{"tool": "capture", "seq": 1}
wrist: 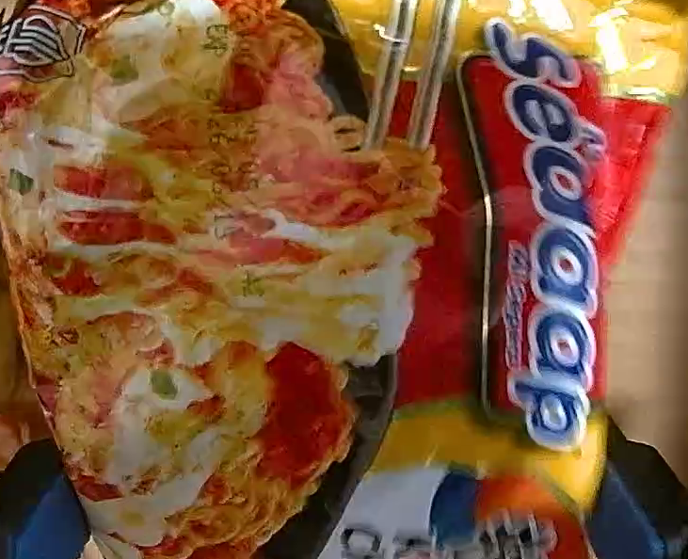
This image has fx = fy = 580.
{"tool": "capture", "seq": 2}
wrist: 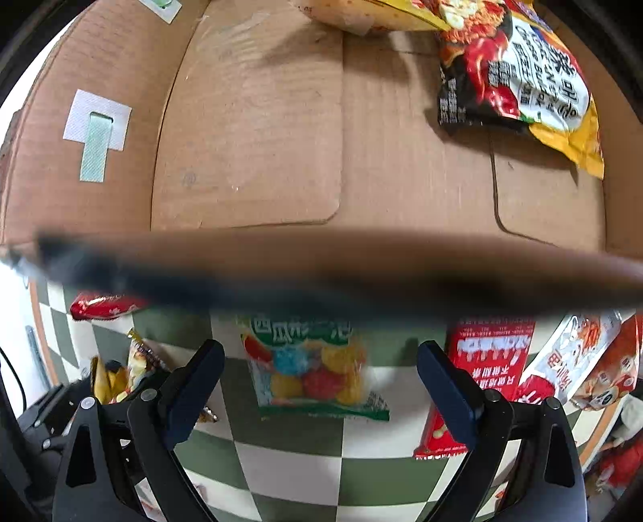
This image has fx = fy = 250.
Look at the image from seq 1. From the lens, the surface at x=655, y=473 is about 7.9 centimeters away.
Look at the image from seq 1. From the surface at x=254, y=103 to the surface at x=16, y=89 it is 3.5 centimeters.
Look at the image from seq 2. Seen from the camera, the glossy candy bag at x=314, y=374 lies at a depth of 10.8 centimeters.
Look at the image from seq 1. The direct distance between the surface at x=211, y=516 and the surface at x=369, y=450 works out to 2.6 centimeters.
